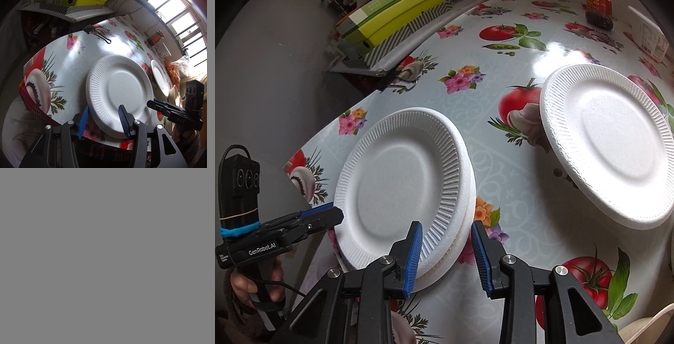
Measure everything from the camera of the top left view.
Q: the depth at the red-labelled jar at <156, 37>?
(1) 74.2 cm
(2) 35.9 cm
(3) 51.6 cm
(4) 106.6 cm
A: (2) 35.9 cm
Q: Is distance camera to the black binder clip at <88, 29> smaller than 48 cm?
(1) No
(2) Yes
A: (2) Yes
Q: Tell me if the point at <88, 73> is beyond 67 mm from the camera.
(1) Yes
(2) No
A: (1) Yes
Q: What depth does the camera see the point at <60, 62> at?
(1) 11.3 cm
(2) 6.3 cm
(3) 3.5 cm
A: (1) 11.3 cm
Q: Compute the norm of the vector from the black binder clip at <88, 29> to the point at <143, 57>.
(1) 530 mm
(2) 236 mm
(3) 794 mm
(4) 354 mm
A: (2) 236 mm
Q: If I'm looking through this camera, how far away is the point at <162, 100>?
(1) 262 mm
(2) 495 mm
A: (1) 262 mm
